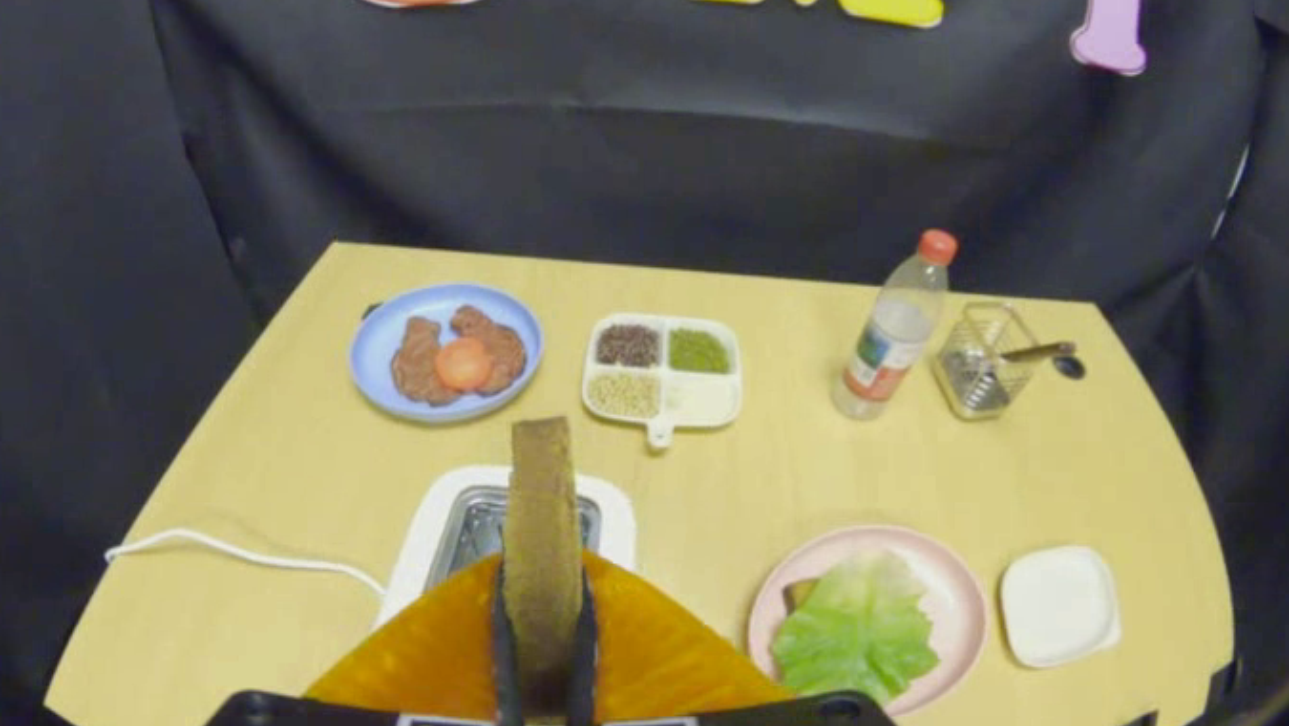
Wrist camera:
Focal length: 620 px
To centre the pink plate at (955, 595) in the photo, should the camera be panned left or right?
Answer: right
Suppose another picture is butted against this photo's left edge. Is the plastic bottle at (904, 318) nearer that shared border than the opposite edge?
Answer: no
